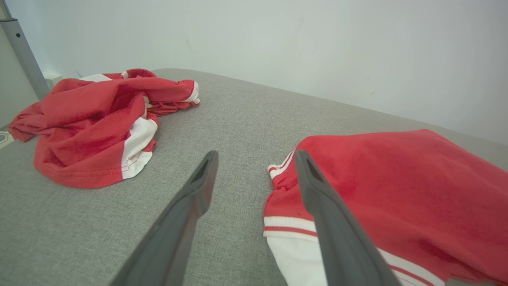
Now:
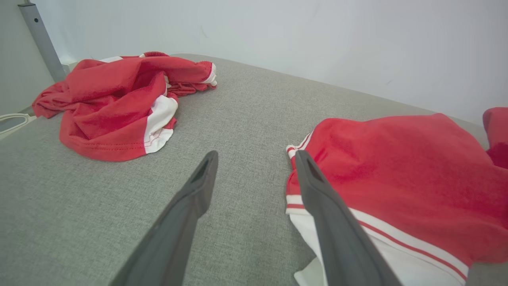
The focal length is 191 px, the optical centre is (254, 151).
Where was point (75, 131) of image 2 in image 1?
[49, 158]
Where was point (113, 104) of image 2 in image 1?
[89, 128]
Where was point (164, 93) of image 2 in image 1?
[143, 115]
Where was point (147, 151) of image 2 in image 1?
[124, 176]
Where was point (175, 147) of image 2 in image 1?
[154, 171]
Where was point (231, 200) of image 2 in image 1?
[210, 226]
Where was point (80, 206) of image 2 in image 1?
[53, 238]
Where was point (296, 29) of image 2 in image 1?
[281, 43]
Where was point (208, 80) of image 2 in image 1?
[191, 98]
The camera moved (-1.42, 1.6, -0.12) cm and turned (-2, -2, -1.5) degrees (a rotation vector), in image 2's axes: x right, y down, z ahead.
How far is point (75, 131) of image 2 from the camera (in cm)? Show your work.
In image 1: (49, 158)
Lens distortion: too large to triangulate
Depth ≈ 19.6 cm
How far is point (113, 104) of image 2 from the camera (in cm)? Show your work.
In image 1: (89, 128)
Lens distortion: too large to triangulate
Depth ≈ 20.1 cm
